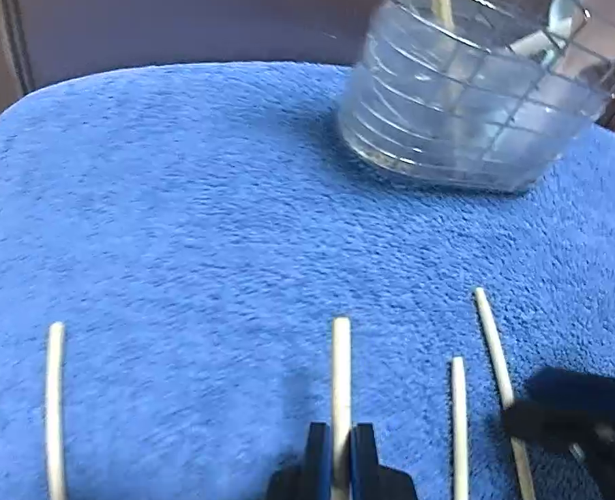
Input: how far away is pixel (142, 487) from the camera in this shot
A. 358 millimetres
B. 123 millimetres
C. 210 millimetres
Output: B
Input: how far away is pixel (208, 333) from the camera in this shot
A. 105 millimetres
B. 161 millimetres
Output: B
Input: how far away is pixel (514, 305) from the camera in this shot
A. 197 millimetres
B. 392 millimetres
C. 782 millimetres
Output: A
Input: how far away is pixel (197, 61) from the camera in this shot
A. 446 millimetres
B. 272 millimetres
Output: B
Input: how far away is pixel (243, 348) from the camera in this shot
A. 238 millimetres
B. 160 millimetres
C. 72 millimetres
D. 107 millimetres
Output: B
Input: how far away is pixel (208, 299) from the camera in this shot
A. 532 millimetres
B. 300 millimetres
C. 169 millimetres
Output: C
